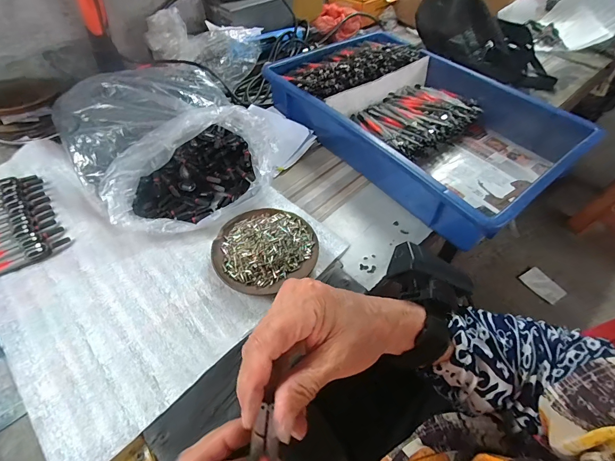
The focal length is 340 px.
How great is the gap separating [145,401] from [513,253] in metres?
1.291

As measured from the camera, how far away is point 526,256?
3.984 feet

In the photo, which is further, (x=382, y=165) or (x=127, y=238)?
(x=382, y=165)

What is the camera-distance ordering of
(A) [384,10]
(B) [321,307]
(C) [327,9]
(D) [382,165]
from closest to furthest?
1. (B) [321,307]
2. (D) [382,165]
3. (C) [327,9]
4. (A) [384,10]

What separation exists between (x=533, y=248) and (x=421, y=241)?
1.036 m

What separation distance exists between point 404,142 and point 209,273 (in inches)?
12.08

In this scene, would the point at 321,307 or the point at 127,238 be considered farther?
the point at 127,238

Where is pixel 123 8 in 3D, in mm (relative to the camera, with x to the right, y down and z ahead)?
(-321, -389, 584)

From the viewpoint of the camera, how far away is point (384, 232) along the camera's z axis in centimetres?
42.5

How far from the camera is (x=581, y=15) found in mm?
869

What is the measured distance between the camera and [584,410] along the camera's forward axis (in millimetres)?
236

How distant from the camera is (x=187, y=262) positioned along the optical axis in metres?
0.378

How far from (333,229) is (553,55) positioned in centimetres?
78.0

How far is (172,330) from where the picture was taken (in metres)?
0.334

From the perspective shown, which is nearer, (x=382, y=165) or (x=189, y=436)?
(x=189, y=436)

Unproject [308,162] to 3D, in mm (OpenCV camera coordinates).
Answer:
(2, -105, 512)

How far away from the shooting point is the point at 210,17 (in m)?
0.680

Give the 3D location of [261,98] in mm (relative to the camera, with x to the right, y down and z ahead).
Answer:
(-81, -236, 595)

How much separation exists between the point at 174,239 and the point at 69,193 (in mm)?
167

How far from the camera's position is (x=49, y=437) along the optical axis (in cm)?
27.4

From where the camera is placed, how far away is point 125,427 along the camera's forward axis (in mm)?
275

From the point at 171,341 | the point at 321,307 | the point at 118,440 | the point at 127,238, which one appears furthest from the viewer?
the point at 127,238

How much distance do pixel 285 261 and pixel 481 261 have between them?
1043 millimetres
